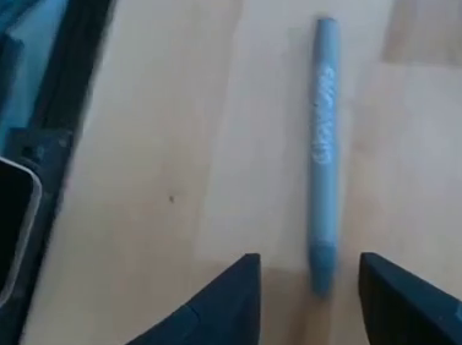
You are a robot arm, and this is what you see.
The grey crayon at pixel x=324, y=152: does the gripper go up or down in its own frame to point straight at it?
The gripper should go up.
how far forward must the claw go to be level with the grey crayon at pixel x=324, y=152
That'd be 17 mm.
